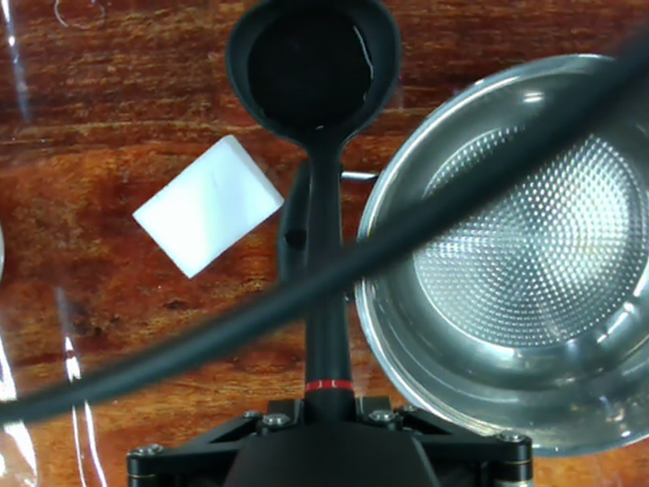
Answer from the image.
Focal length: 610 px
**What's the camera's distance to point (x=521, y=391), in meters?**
That's 0.51 m.

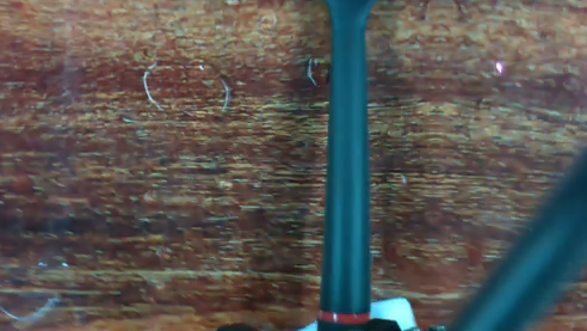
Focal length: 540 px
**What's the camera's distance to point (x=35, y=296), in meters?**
That's 0.26 m.

